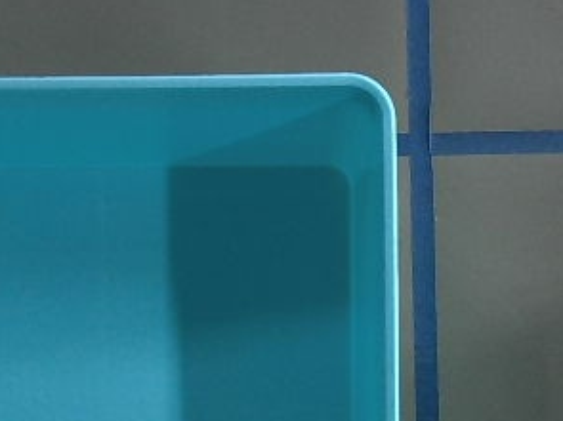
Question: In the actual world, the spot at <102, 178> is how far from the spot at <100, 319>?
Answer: 2.4 in.

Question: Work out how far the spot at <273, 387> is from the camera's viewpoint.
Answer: 14.5 in.

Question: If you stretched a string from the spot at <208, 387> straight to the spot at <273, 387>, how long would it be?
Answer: 1.1 in.

